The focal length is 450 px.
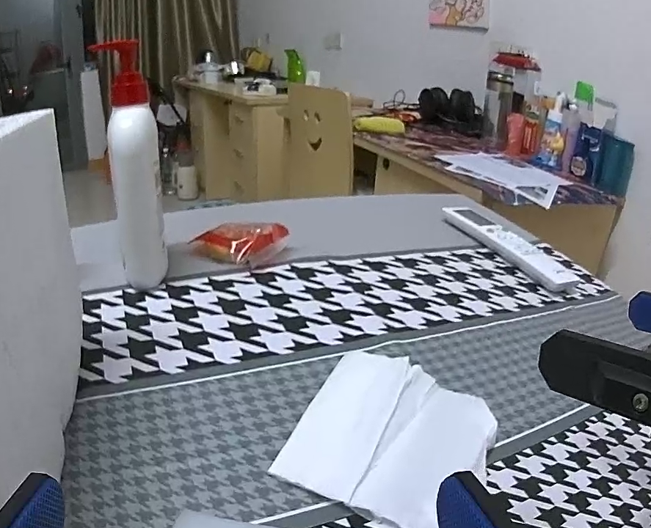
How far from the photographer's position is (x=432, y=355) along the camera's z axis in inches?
11.97

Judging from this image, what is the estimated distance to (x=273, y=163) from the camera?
1.83 meters

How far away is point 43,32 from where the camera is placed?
9.297 ft

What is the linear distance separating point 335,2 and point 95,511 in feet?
7.93

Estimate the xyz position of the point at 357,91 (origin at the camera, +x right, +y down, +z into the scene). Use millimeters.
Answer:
(176, -832, 2066)

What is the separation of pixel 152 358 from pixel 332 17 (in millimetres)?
2302

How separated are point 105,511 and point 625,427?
13.03 inches

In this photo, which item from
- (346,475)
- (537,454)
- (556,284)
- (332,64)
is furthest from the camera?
(332,64)

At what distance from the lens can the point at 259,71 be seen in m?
2.79

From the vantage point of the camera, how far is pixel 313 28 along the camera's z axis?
2.33 meters

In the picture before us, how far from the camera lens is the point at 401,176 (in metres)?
0.97

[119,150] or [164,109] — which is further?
[164,109]

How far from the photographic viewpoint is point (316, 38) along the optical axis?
7.593ft

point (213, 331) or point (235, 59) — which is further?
point (235, 59)

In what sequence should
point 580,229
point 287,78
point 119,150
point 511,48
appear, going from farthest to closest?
1. point 287,78
2. point 511,48
3. point 580,229
4. point 119,150

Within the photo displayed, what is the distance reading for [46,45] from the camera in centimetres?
288.9

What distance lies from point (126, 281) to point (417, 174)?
0.70 meters

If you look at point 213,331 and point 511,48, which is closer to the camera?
point 213,331

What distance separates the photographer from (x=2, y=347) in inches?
5.22

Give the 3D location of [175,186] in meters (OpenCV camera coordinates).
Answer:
(-0.958, -0.528, 2.817)

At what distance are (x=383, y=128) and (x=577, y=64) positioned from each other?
61.5 cm

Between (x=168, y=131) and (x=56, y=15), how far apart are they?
156.9 cm

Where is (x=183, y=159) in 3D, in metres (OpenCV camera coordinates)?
(-0.883, -0.697, 2.773)
